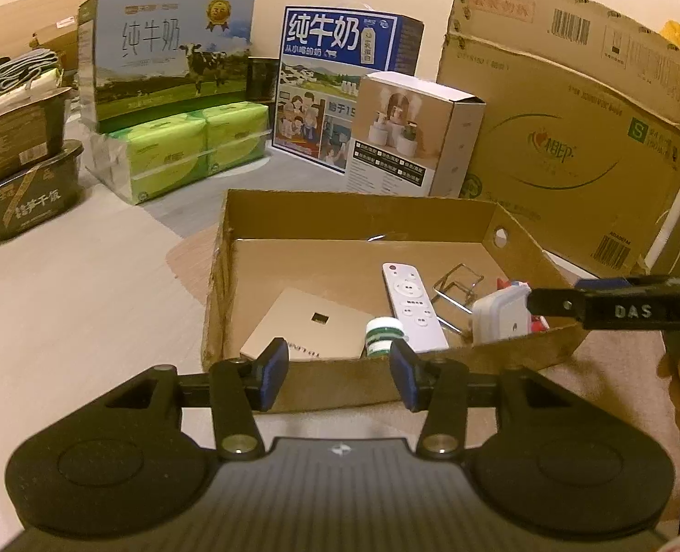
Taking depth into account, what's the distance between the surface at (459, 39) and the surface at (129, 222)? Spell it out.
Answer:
five hundred twenty-three millimetres
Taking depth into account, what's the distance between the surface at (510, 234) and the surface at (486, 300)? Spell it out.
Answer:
one hundred seventy-one millimetres
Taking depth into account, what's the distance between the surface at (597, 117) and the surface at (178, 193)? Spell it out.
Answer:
six hundred one millimetres
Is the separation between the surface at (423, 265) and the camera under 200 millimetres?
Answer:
no
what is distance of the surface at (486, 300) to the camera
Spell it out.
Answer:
two hundred sixty-four millimetres
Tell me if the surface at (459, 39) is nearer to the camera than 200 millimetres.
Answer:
no
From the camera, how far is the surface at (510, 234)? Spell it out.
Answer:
three hundred eighty-nine millimetres
